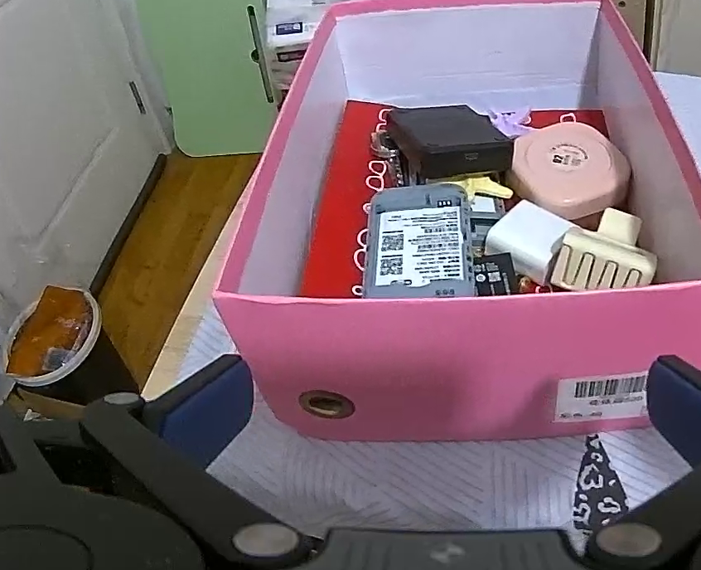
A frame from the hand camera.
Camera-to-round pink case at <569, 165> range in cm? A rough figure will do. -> 37 cm.
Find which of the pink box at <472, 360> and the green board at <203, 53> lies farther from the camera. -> The green board.
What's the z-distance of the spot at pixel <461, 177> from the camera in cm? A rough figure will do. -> 38 cm.
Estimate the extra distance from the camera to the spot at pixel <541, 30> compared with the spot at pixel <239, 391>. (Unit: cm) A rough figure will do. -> 28 cm.
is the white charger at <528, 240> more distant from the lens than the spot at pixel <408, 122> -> No.
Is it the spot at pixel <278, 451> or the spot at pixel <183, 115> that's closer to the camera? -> The spot at pixel <278, 451>.
